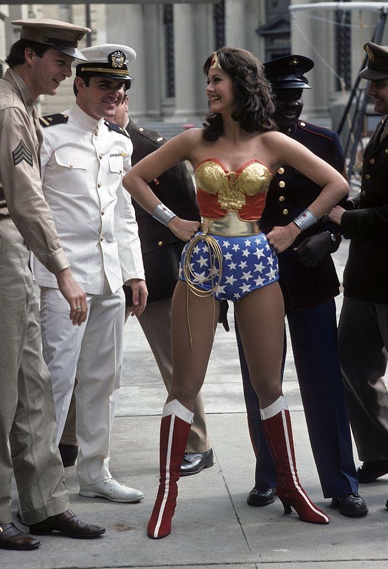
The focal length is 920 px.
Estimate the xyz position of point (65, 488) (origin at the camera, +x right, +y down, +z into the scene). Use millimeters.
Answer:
(-527, 838, 3791)

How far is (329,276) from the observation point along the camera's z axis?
4082mm

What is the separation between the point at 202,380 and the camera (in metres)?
3.87

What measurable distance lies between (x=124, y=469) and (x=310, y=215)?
172cm

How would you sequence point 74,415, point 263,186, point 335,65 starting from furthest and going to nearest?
1. point 335,65
2. point 74,415
3. point 263,186

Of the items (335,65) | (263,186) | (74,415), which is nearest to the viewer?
(263,186)

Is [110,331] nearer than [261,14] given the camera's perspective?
Yes

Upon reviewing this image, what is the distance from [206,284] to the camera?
3.72 m

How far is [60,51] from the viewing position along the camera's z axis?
11.7 ft

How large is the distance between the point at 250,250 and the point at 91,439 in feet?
4.03

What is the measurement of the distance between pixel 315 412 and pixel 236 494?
1.86ft

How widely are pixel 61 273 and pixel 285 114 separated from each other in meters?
1.23

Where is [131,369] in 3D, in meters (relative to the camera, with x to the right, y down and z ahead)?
(-0.47, 0.64, 6.93)

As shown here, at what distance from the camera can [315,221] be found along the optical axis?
377cm

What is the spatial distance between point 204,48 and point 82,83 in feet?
153

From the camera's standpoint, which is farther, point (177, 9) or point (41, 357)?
point (177, 9)

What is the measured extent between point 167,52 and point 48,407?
49143mm

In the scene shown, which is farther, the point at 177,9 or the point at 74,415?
the point at 177,9

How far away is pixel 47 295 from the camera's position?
13.2 feet

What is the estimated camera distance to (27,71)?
359cm

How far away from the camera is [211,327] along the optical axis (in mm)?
3754

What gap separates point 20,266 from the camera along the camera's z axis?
354cm

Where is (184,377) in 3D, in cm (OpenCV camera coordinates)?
(-4, 38, 378)
